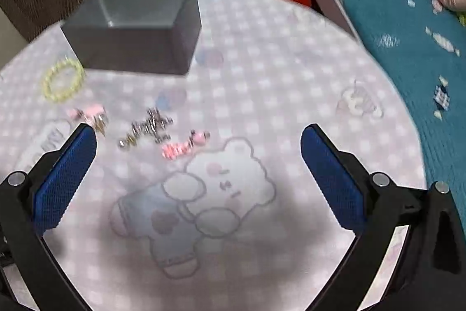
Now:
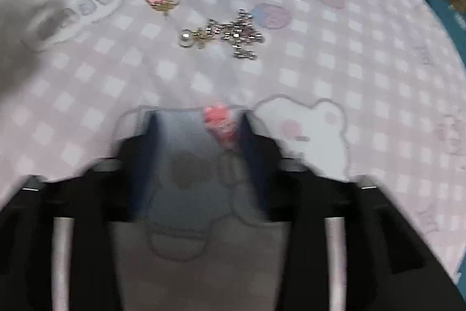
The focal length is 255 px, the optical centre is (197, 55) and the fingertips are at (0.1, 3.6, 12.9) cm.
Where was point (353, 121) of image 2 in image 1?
[257, 143]
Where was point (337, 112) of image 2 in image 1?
[243, 143]
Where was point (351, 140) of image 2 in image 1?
[260, 156]
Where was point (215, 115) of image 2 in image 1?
[163, 183]
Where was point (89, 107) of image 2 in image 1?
[86, 214]
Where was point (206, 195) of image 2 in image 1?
[182, 232]
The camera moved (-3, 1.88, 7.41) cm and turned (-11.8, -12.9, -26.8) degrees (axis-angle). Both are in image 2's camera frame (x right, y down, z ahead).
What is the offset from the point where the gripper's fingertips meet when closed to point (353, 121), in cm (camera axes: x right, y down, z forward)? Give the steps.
In image 1: (257, 143)
Lens distortion: too large to triangulate
Depth: about 13.3 cm
Right of the camera: about 9.7 cm
Down from the camera: about 4.1 cm
From the fingertips = (right, down, depth) - fingertips = (9.7, 4.1, 13.3) - (0.1, 3.6, 12.9) = (9.6, 0.5, 0.4) cm
Is that point where the fingertips would close? no
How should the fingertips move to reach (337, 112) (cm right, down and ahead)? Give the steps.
In image 1: (243, 143)
Lens distortion: too large to triangulate
Depth: about 13.7 cm
Right of the camera: about 8.6 cm
Down from the camera: about 3.5 cm
From the fingertips = (right, down, depth) - fingertips = (8.6, 3.5, 13.7) - (0.1, 3.6, 12.9) = (8.5, -0.1, 0.8) cm
Is that point where the fingertips would close? no
